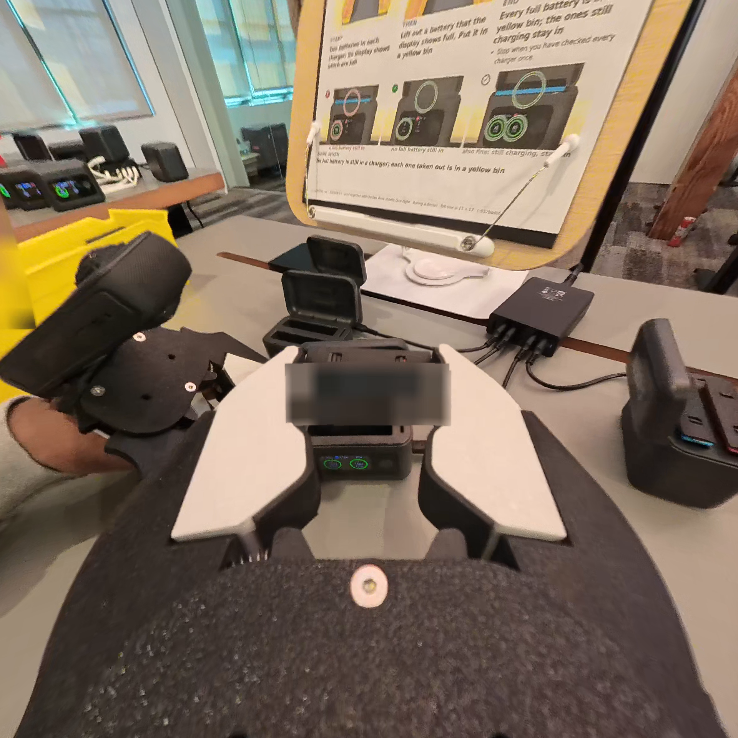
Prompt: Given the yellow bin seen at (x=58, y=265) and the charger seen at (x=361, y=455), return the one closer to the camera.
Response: the charger

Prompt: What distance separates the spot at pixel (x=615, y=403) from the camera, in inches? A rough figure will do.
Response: 10 inches

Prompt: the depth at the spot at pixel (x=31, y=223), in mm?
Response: 466 millimetres

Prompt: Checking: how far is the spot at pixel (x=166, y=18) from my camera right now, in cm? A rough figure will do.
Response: 281 centimetres

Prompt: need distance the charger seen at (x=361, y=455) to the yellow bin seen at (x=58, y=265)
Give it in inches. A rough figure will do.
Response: 15 inches

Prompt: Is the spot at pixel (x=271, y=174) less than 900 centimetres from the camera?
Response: yep

